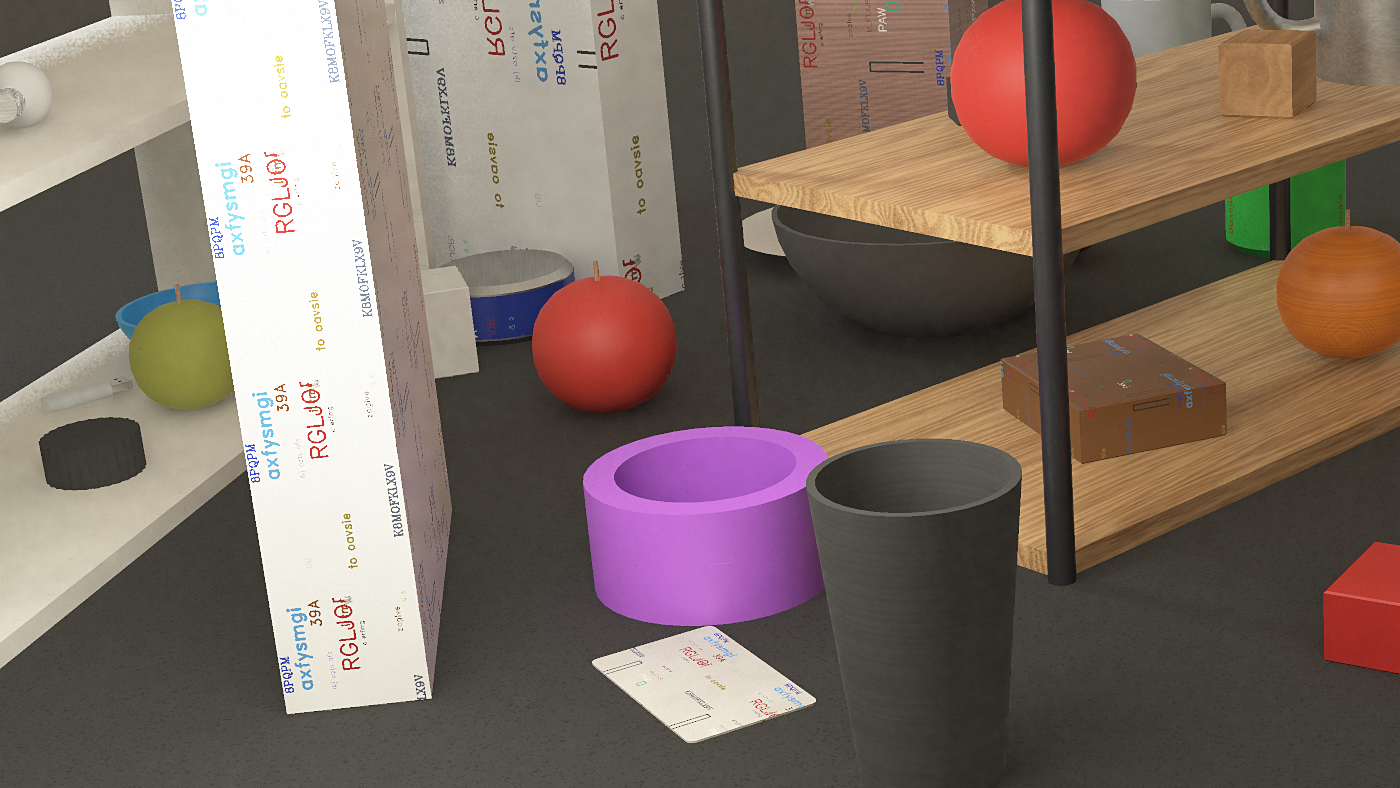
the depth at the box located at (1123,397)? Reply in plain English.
Around 104 centimeters.
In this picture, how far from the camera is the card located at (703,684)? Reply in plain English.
About 89 centimeters from the camera.
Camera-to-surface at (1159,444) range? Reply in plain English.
Close to 105 centimeters.
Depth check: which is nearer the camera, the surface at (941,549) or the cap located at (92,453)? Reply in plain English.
That would be the surface at (941,549).
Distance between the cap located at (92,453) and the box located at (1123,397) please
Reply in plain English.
approx 49 centimeters
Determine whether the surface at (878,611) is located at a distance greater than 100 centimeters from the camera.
no
